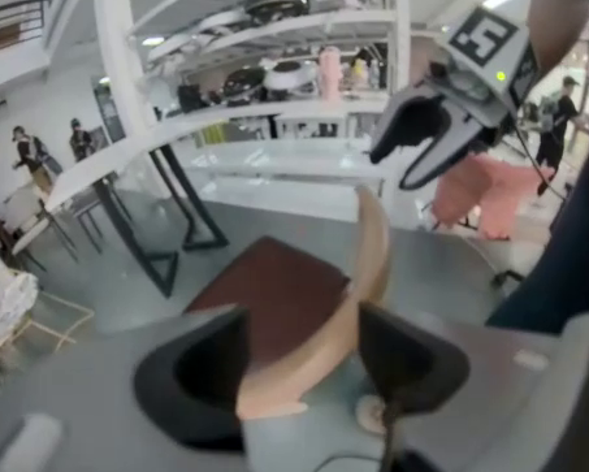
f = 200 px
Query: Compute the depth of the spot at (x=299, y=156) in camera coordinates.
Result: Maybe 1.28 m.
Query: Compute the depth of the spot at (x=207, y=156) in camera coordinates.
Result: Maybe 1.68 m.
Query: Compute the depth of the spot at (x=453, y=134) in camera coordinates.
Result: Maybe 0.13 m.
Query: Compute the depth of the spot at (x=447, y=90) in camera coordinates.
Result: Maybe 0.13 m.
Query: Compute the depth of the spot at (x=232, y=163) in camera coordinates.
Result: Maybe 1.42 m.
